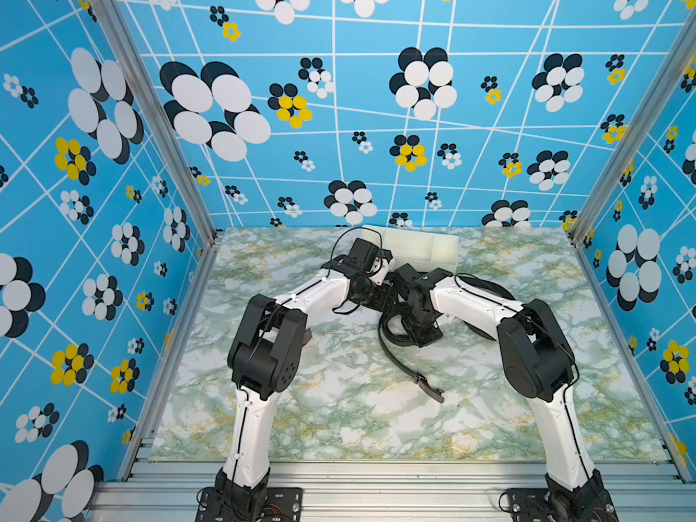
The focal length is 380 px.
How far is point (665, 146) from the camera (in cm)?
90.2
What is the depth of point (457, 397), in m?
0.90
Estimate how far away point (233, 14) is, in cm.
80.9
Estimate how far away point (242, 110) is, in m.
0.95
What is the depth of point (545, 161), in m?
1.07
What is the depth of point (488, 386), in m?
0.91
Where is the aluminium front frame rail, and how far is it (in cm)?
(351, 514), 75.6 cm
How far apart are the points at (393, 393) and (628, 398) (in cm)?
54.4
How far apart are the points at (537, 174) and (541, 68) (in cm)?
30.4
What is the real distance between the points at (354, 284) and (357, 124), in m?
0.46
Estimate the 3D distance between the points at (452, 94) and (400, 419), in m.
0.77
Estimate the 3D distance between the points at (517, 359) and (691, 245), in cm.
57.7
